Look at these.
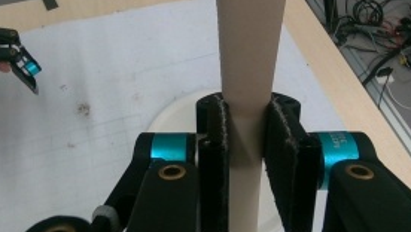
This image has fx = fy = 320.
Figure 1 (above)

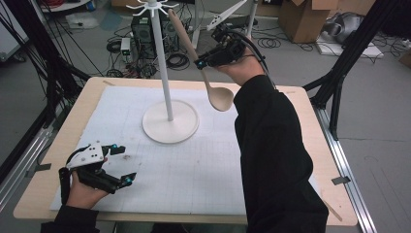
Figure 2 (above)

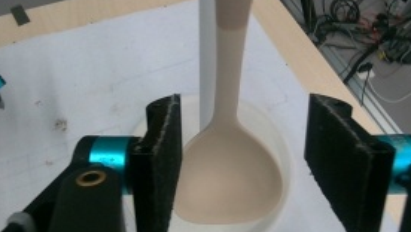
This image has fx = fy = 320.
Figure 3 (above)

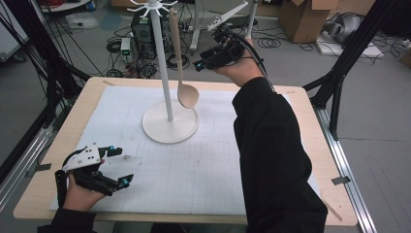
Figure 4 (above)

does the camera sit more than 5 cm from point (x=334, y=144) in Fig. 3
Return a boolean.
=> true
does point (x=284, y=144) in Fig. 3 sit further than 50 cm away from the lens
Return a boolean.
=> false
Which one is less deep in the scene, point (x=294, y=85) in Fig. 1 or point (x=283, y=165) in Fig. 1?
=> Comparing point (x=294, y=85) in Fig. 1 with point (x=283, y=165) in Fig. 1, the nearer to the camera is point (x=283, y=165) in Fig. 1.
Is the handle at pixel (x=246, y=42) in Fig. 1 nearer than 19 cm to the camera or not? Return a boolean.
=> true
